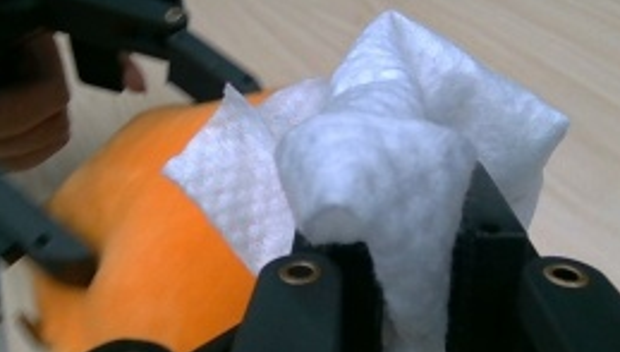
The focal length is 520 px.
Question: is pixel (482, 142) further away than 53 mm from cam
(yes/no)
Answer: Yes.

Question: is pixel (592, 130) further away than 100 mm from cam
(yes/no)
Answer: Yes.

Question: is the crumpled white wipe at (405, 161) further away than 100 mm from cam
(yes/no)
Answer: No.

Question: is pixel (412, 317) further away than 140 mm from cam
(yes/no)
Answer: No.

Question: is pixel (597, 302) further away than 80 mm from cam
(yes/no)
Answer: No.

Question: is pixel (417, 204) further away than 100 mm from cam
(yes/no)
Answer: No.

